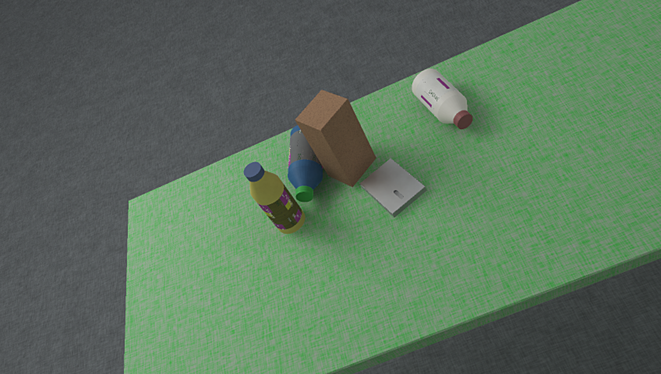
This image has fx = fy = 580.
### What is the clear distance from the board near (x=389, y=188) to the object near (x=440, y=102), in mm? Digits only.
105

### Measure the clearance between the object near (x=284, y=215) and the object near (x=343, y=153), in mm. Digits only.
80

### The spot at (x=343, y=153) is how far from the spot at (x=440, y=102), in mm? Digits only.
187

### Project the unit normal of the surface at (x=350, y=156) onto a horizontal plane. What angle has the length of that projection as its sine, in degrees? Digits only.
90

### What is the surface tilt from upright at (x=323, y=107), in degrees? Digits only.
90

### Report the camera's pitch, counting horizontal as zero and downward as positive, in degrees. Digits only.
48

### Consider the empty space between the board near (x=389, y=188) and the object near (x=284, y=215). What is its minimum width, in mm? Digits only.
110

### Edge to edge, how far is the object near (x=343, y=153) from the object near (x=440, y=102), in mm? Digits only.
122

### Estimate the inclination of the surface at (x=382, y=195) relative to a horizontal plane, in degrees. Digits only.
0

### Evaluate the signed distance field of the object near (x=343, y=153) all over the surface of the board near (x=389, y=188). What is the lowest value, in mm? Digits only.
15

